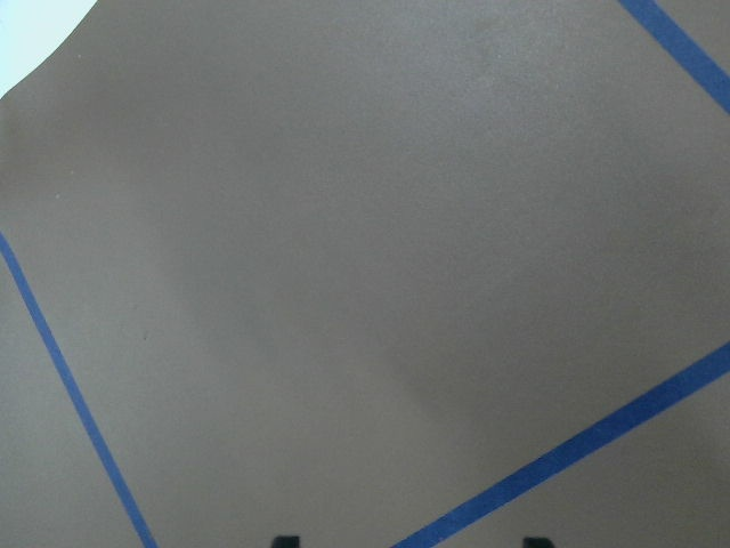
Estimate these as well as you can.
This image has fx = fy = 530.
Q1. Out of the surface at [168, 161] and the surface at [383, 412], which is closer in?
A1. the surface at [383, 412]

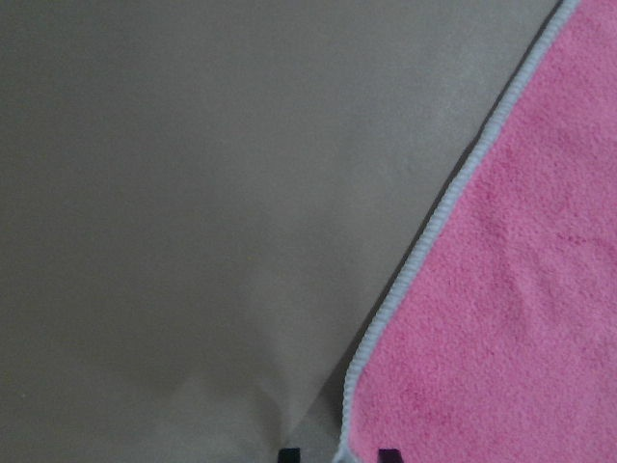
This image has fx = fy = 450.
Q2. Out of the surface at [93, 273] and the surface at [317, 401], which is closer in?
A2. the surface at [93, 273]

